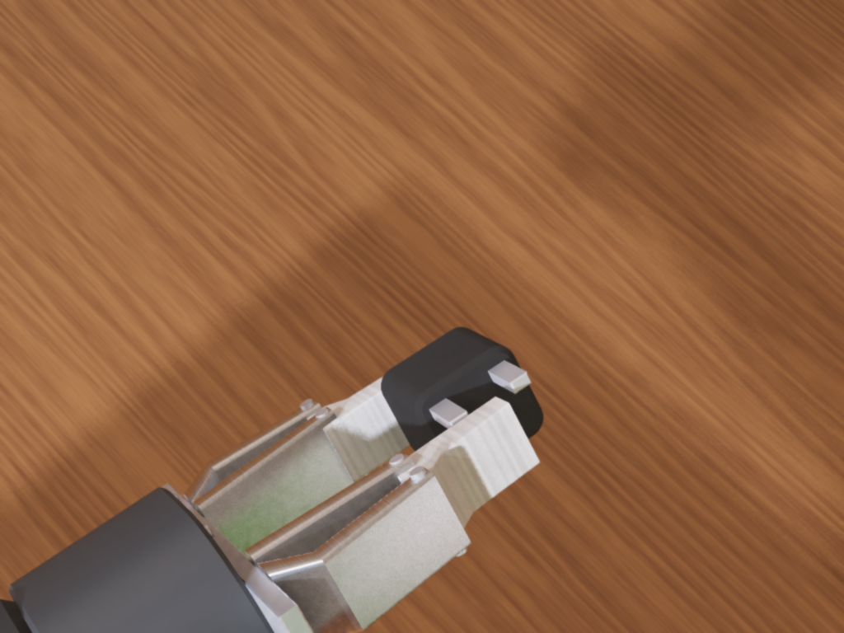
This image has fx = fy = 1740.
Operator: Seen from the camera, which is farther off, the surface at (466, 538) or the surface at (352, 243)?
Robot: The surface at (352, 243).
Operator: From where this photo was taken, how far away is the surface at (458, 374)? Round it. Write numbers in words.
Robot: Twenty-one inches.
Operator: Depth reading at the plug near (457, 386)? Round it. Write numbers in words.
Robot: Twenty-one inches.
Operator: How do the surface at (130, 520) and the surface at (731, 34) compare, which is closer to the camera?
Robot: The surface at (130, 520).
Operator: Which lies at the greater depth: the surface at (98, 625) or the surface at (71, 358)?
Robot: The surface at (71, 358).
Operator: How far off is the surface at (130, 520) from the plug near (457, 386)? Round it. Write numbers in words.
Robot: Four inches.
